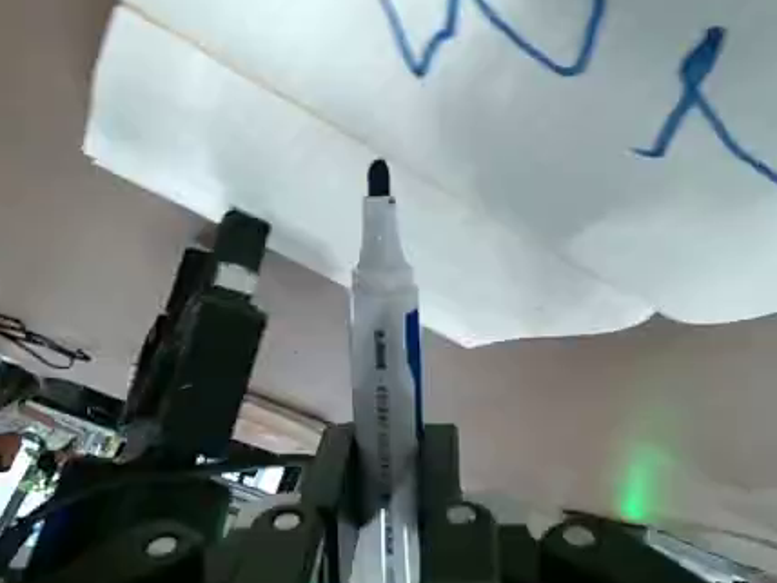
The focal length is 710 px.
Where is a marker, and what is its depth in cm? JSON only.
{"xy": [385, 320], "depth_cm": 13.4}
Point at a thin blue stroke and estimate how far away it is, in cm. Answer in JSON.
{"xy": [699, 59], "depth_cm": 15.1}
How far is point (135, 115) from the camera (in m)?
0.256
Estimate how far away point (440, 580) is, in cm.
9.0
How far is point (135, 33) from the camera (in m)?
0.206
